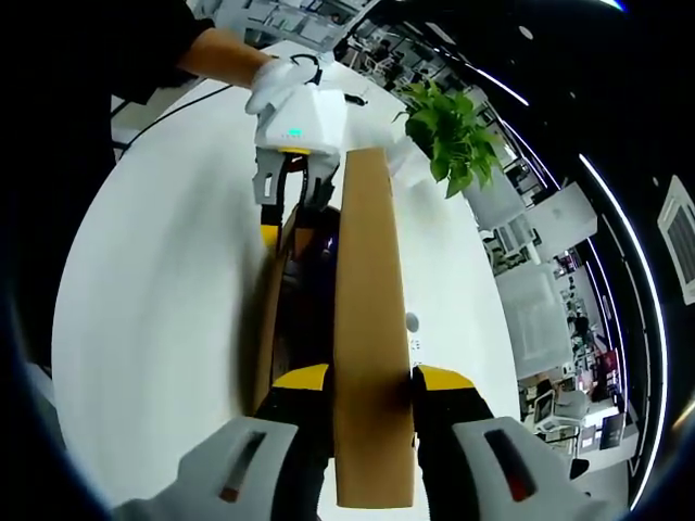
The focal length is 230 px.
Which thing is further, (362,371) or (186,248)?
(186,248)

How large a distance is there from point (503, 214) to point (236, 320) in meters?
1.780

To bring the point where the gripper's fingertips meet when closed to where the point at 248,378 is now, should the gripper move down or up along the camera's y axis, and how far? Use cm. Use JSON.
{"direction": "down", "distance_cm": 8.0}

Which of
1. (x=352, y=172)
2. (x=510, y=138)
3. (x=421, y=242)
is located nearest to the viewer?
(x=352, y=172)

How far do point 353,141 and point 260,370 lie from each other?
63.7cm

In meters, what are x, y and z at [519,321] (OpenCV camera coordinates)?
(0.659, 0.243, 0.788)

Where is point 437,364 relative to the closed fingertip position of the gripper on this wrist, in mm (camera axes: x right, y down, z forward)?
(139, 150, 296)

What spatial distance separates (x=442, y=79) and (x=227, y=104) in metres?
6.890

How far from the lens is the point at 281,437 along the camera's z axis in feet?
0.164

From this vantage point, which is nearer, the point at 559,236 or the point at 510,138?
the point at 559,236

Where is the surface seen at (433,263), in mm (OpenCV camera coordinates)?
(182, -4, 578)

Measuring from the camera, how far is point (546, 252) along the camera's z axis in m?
3.704

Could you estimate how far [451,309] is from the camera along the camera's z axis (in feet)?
1.768

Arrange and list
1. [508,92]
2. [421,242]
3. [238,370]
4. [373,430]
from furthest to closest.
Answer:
[508,92], [421,242], [238,370], [373,430]

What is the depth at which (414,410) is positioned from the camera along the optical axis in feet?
0.306

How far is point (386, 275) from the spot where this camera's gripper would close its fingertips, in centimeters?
5.0

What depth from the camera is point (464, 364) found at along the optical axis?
0.481 m

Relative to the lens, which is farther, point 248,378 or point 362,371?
point 248,378

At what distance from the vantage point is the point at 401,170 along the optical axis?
62.6 centimetres

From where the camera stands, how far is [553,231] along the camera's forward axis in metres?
3.634

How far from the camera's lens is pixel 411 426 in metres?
0.090

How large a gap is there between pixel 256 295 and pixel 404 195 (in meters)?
0.511

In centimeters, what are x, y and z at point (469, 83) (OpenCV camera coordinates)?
(297.7, -512.0, 441.1)

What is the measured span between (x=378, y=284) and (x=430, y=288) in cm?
41.9

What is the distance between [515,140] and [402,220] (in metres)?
6.404

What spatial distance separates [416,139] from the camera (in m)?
0.535

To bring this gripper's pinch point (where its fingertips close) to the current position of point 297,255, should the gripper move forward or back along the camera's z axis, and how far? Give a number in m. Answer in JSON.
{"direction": "forward", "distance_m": 0.138}
